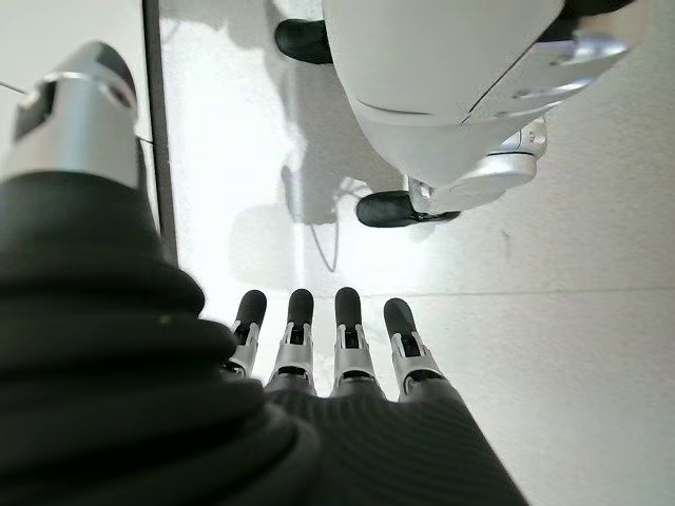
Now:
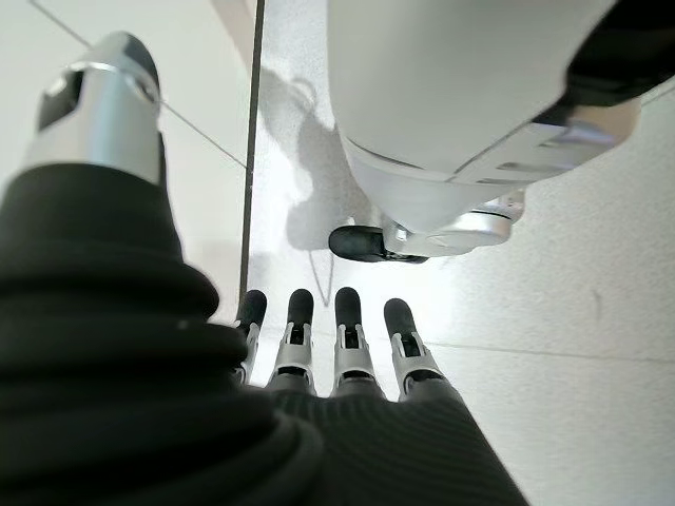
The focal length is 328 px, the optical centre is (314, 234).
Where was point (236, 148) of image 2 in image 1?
hidden
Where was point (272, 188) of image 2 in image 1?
[188, 161]
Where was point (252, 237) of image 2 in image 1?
[174, 214]
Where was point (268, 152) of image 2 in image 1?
[179, 123]
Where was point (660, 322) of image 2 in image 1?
[567, 254]
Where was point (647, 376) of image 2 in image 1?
[555, 305]
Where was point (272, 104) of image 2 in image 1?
[176, 71]
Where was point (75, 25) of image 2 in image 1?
out of view
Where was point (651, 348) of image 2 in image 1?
[558, 279]
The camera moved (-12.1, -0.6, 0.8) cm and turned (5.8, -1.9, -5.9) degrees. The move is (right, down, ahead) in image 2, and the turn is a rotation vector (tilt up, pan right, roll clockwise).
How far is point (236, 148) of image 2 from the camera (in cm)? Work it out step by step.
Same point in image 1: hidden, so can't triangulate
Depth by eye ≈ 52.4 cm
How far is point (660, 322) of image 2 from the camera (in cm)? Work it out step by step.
Same point in image 1: (567, 254)
Lens distortion: too large to triangulate
Depth by eye ≈ 56.3 cm
